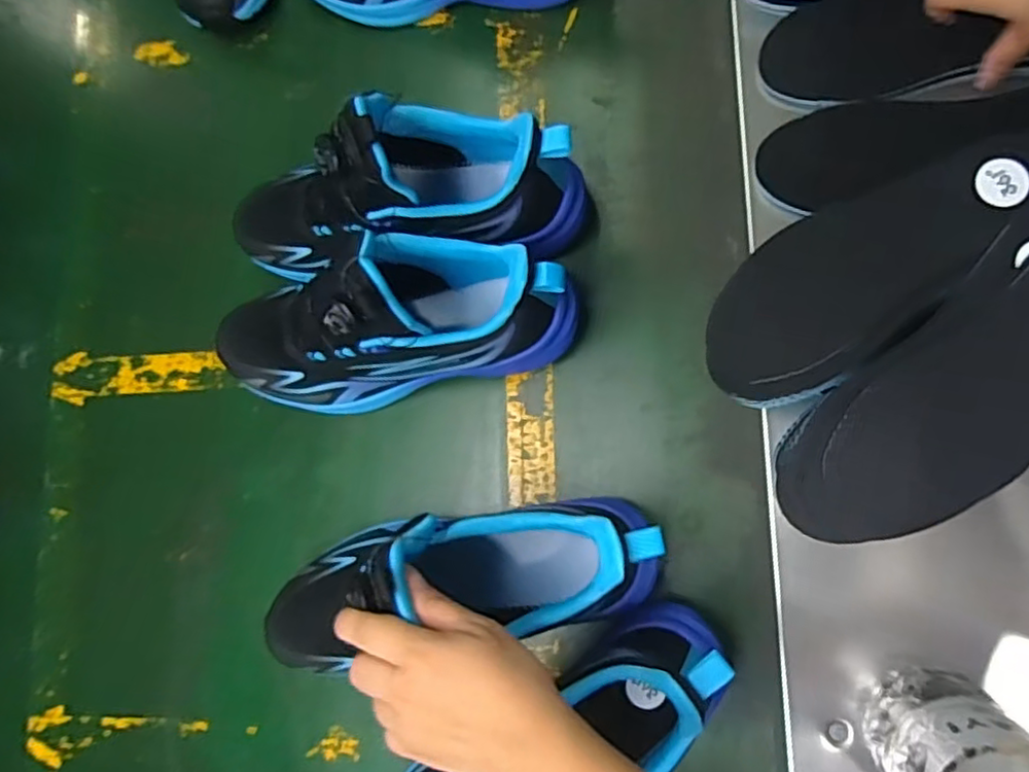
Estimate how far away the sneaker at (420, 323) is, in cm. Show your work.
Edges: (219, 359), (565, 272)
Actual size parallel to the image plane ≈ 24.9 cm
Apparent size = √((565 - 219)² + (359 - 272)²) = 357 px
Focal length ≈ 660 px
Depth = focal length · actual size / apparent size = 660 · 24.9 / 357 = 46.0 cm
